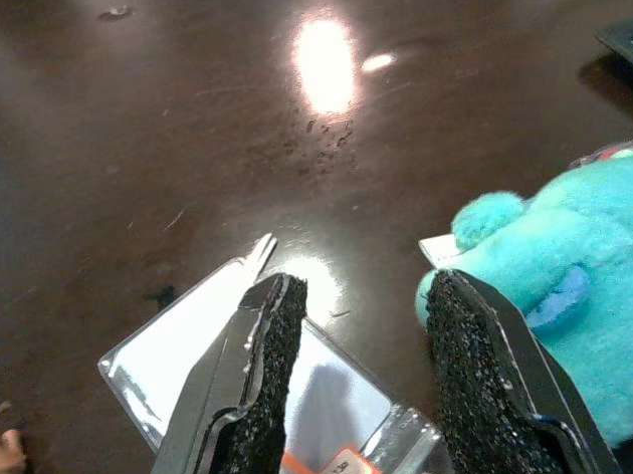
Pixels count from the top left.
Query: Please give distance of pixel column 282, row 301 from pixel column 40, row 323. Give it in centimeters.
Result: The vector from pixel column 282, row 301 to pixel column 40, row 323 has a length of 12.6 centimeters.
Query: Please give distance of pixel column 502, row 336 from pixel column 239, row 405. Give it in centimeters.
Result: The vector from pixel column 502, row 336 to pixel column 239, row 405 has a length of 4.8 centimeters.
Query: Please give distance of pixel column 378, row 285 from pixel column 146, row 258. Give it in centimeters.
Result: The vector from pixel column 378, row 285 to pixel column 146, row 258 has a length of 9.9 centimeters.
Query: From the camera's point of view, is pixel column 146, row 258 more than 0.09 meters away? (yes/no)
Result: yes
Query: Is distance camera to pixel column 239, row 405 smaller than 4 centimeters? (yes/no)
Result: no
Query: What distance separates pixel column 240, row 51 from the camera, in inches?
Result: From where the picture was taken, pixel column 240, row 51 is about 10.2 inches away.
